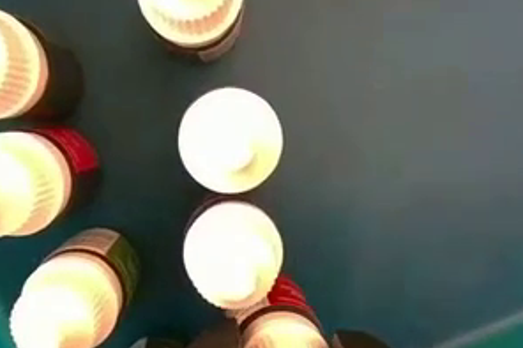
Were the small white-capped bottle at <80, 287> swapped with the tiny white-topped bottle at <232, 241>, would the small white-capped bottle at <80, 287> move toward the right side of the frame? yes
If I drag the tiny white-topped bottle at <232, 241> straight toward the small white-capped bottle at <80, 287>, which way does it move in the image, left or right? left
